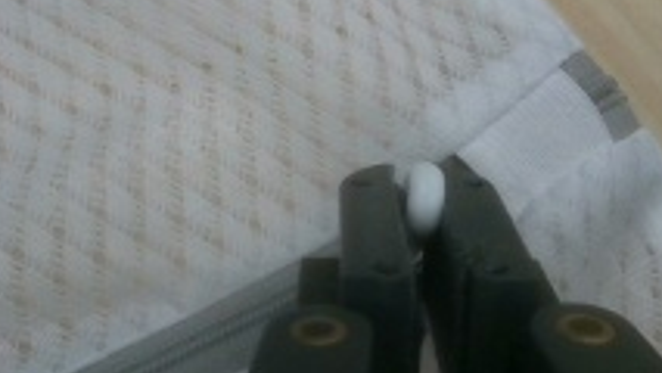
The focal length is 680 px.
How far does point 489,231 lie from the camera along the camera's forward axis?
3.32 inches

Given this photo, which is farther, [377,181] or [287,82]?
[287,82]

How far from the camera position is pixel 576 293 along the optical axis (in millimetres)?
119

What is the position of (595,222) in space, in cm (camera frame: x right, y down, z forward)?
(4.7, 0.6, 11.9)

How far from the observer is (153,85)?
133 millimetres

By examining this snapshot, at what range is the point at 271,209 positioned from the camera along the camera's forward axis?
5.09 inches

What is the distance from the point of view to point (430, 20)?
0.137 m

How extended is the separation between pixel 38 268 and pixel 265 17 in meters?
0.065

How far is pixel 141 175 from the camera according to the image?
0.128m

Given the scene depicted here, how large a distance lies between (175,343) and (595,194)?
0.252ft

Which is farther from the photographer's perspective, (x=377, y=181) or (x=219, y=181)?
(x=219, y=181)

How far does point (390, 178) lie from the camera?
0.101 meters

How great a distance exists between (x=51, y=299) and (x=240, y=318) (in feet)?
0.119

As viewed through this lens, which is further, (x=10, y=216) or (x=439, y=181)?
(x=10, y=216)

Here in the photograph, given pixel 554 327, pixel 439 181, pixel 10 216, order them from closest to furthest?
pixel 554 327
pixel 439 181
pixel 10 216

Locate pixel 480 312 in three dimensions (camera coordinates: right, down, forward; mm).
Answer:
(16, 14, 73)

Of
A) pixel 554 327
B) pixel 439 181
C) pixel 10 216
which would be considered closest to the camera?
pixel 554 327

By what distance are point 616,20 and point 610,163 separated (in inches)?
1.26

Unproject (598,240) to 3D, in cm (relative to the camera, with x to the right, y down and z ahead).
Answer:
(4.8, 1.0, 11.9)

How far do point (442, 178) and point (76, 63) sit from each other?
0.251ft

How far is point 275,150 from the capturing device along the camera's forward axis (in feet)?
0.436

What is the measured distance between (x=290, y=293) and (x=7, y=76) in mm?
70

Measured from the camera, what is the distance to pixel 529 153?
12.1 cm
